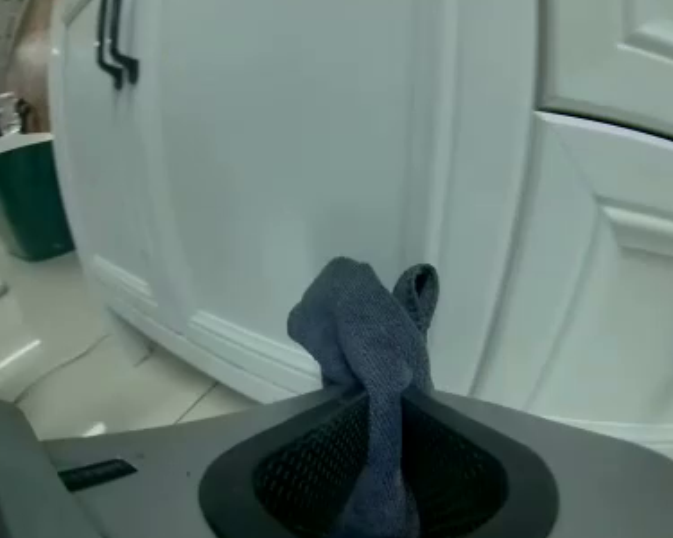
Question: Is it more than 63 millimetres from the camera to the spot at (311, 302)?
(A) Yes (B) No
Answer: (A)

Question: What is the depth value of the spot at (530, 155)?
(A) 93 millimetres (B) 188 millimetres
Answer: (A)

Question: How far away from the viewer does the spot at (550, 169) sit?
(A) 139 millimetres (B) 60 millimetres (C) 212 millimetres (D) 91 millimetres
Answer: (D)

